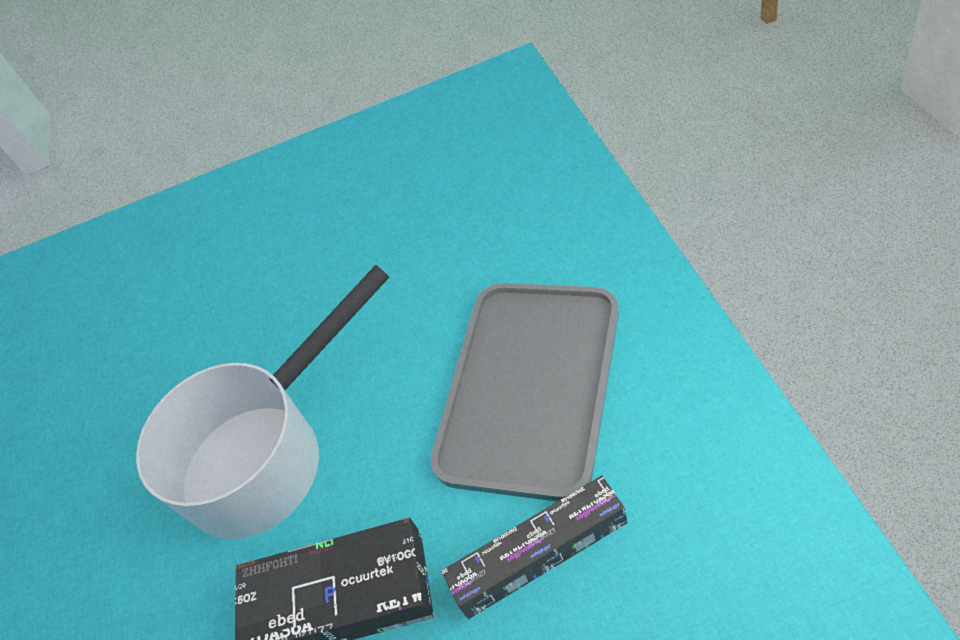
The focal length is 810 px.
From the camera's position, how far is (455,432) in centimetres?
90.0

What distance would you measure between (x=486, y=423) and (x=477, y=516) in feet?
0.35

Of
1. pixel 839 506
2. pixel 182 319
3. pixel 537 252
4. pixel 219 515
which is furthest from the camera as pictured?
pixel 182 319

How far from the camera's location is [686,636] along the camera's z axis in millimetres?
726

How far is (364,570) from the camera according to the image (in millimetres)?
783

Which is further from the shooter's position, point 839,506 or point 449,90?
point 449,90

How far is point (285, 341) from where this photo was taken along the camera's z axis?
1.04m

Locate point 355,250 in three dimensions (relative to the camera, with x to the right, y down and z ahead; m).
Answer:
(-0.170, -0.095, 1.109)

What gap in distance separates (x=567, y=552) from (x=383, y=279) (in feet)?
1.16

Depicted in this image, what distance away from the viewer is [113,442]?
100.1cm

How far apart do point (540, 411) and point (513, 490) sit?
0.330 feet

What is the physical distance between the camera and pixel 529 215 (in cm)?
107.7

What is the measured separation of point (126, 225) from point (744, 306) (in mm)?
1218

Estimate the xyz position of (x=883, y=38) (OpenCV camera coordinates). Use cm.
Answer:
(106.2, -74.1, 213.7)

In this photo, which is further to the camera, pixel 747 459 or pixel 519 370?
pixel 519 370

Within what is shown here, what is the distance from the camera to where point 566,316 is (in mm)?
961

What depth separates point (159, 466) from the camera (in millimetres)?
894

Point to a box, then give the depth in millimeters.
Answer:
(534, 547), 763 millimeters
